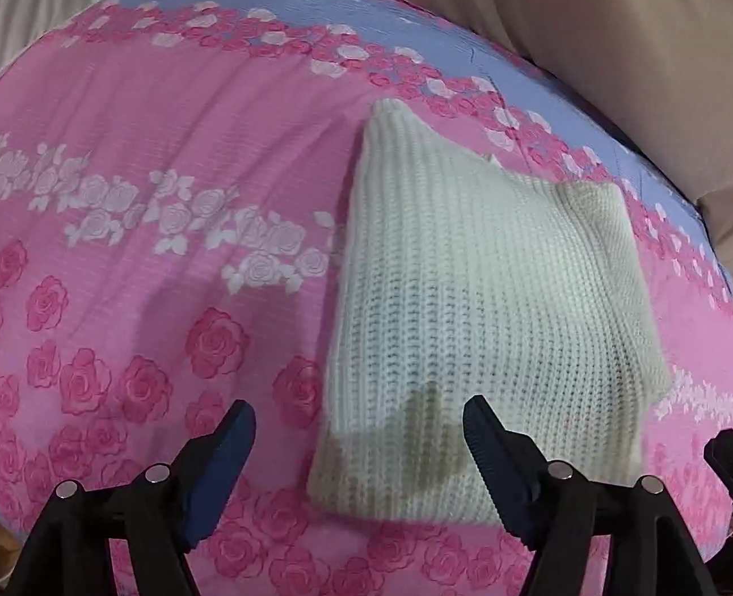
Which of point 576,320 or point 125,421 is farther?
point 576,320

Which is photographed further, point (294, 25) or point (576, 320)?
point (294, 25)

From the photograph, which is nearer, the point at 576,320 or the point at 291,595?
the point at 291,595

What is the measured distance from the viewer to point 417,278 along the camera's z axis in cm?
16.1

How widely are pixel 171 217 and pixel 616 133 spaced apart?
0.738m

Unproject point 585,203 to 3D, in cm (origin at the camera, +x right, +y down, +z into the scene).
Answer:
(17.6, -7.7, 23.3)

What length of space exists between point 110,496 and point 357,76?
14.59 inches

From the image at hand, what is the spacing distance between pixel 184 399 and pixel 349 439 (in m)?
0.091

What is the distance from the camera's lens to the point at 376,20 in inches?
14.76

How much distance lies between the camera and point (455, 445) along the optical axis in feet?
0.478

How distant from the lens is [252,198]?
215mm

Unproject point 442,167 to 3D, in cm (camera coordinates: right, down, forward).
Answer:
(4.7, -8.1, 20.2)

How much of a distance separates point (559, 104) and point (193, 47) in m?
0.527

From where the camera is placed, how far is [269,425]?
0.566 ft

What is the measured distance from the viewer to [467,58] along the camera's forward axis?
1.306 ft

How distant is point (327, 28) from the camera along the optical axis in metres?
0.333

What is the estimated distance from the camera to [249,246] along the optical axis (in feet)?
0.669
